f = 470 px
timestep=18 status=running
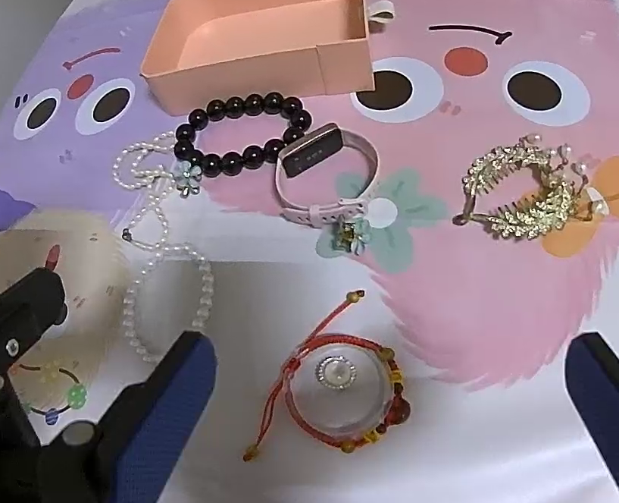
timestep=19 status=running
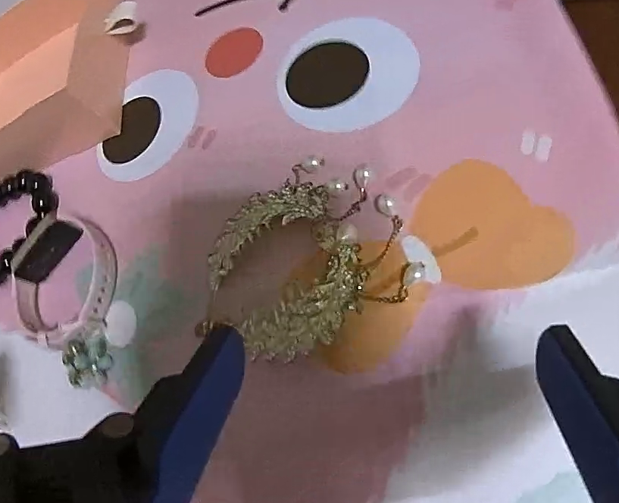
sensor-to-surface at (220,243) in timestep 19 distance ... 7.8in
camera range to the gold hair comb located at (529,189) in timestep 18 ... 10.3in
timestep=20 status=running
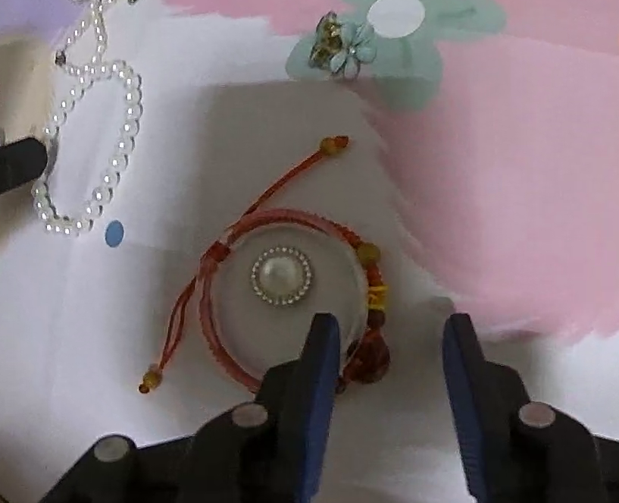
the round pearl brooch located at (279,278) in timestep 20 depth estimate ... 5.8in
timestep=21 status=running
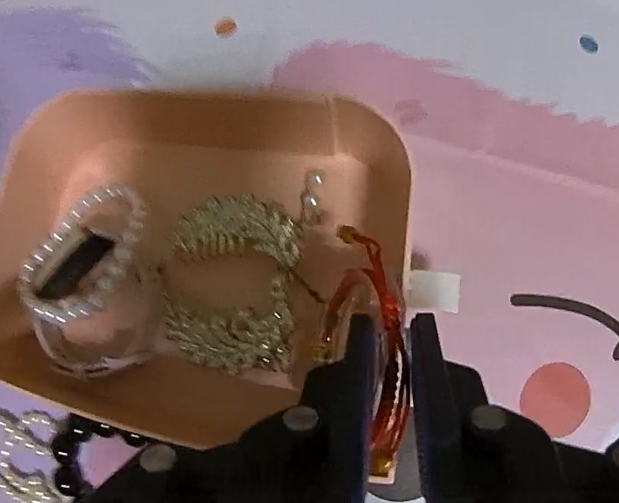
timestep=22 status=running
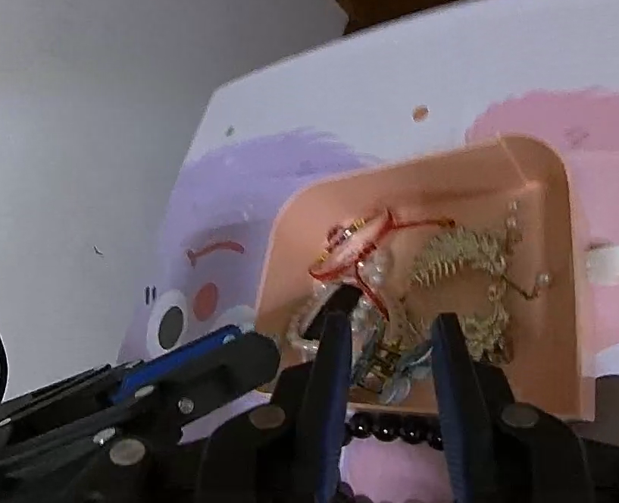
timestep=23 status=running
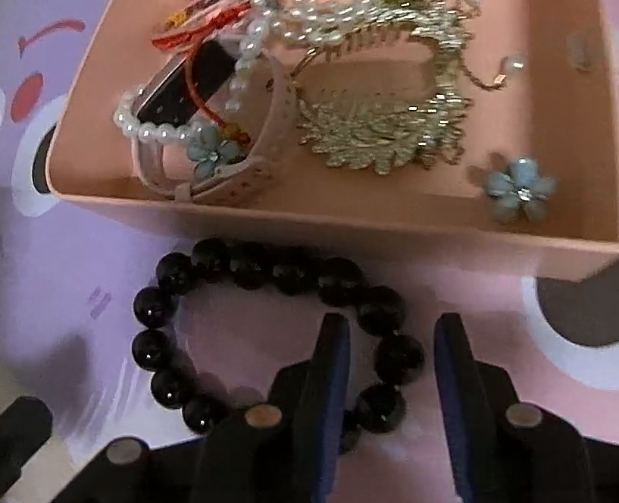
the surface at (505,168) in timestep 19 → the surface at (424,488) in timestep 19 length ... 5.0in
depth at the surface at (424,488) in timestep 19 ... 5.8in
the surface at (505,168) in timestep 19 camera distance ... 6.7in
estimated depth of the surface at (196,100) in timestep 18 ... 13.2in
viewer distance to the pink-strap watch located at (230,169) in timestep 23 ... 5.7in
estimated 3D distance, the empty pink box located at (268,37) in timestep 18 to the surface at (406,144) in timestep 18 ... 6.7in
